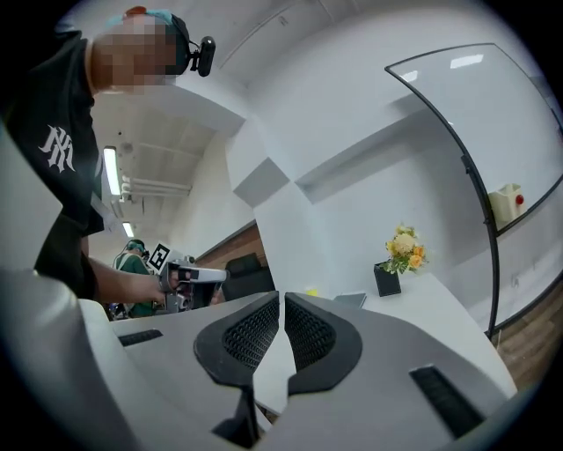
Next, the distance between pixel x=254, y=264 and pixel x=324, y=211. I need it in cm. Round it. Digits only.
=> 72
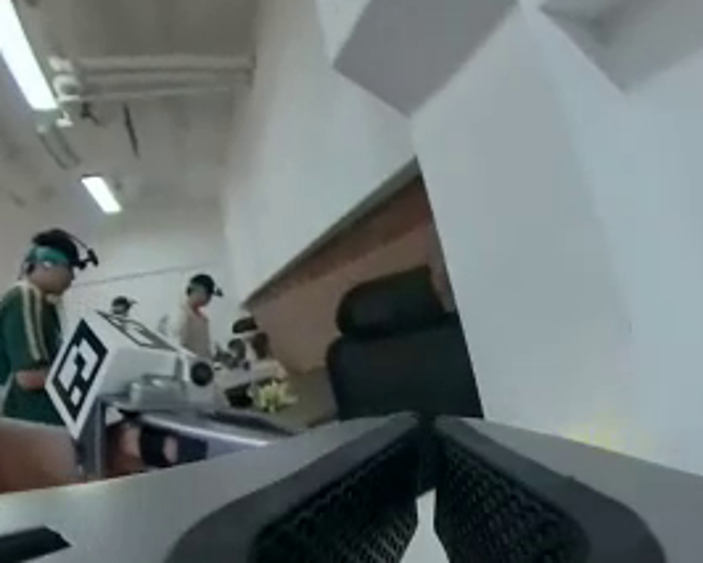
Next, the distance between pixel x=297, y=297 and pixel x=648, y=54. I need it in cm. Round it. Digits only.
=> 265
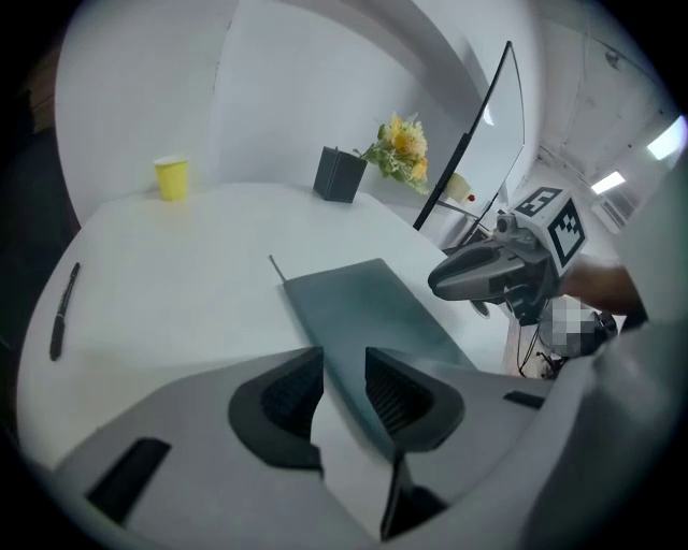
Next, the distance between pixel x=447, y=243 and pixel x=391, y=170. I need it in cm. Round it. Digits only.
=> 248
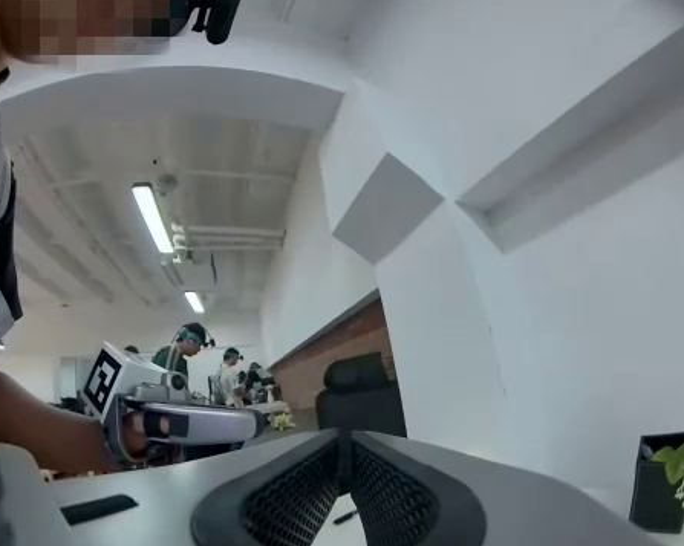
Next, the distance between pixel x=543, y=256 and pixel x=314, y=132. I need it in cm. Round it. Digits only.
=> 198
